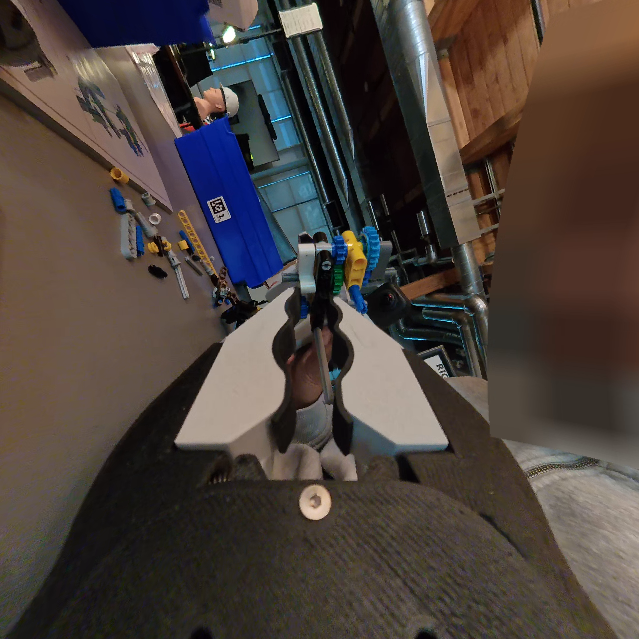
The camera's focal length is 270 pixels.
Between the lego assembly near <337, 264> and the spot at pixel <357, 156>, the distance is 5.24 m.
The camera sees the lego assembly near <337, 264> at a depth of 0.13 m.
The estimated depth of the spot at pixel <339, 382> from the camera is 0.08 m.
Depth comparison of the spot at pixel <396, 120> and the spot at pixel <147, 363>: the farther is the spot at pixel <396, 120>.
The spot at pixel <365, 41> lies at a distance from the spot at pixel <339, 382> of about 5.19 m.
